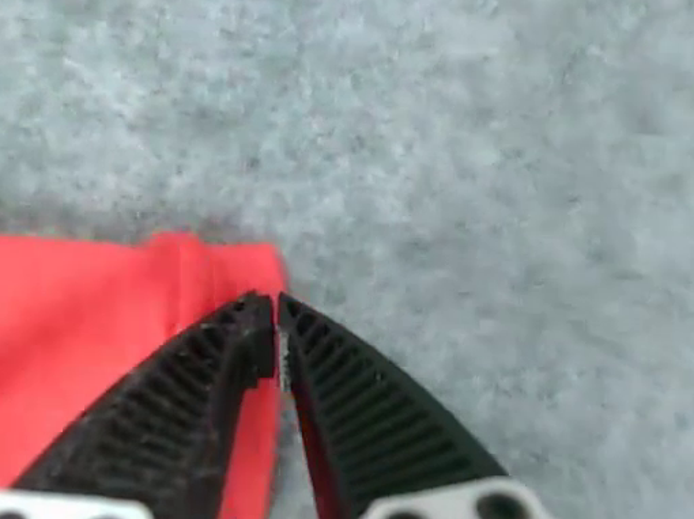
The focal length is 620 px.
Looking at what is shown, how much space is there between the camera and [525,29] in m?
0.145

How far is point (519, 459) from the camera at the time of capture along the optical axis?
0.521ft

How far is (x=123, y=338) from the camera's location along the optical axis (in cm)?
12.3

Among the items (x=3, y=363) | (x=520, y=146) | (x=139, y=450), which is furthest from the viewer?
(x=520, y=146)

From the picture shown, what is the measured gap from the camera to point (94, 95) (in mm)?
122

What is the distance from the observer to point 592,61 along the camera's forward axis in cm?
15.1

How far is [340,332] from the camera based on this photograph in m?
0.118

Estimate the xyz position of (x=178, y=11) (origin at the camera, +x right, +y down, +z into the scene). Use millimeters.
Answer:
(-35, -51, 124)

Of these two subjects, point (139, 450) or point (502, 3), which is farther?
point (502, 3)

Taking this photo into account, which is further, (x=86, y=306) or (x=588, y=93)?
(x=588, y=93)

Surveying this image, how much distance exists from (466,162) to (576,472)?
85mm

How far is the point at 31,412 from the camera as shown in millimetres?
122

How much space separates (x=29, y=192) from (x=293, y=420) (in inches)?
2.90

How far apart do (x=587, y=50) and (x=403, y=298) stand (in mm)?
74

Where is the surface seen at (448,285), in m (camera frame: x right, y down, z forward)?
(0.024, 0.006, 0.148)

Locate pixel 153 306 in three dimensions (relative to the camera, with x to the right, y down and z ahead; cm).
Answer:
(-3.9, 0.9, 12.3)

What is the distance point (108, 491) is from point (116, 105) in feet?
0.251

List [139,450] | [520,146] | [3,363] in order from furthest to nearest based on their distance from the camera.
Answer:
1. [520,146]
2. [3,363]
3. [139,450]

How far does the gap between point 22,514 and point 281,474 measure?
0.244 ft

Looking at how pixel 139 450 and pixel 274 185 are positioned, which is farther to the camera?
pixel 274 185

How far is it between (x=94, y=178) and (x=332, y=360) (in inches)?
2.43

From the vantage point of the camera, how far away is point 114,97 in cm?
12.3

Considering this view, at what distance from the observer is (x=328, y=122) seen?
0.134 meters
